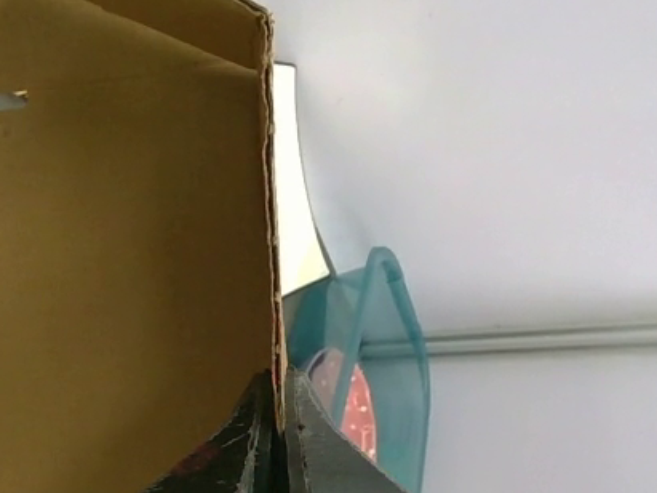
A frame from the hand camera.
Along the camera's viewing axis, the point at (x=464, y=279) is 76.1 centimeters out.
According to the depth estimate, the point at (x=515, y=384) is 75.4 centimeters from the camera.
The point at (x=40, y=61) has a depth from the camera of 16.4 centimeters.
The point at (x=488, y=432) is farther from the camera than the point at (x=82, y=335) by 54.3 centimeters.
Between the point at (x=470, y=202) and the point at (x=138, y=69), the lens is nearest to the point at (x=138, y=69).
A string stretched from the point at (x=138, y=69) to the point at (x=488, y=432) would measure 64.9 centimeters.
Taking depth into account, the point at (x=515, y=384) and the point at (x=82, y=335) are 66.9 centimeters apart.
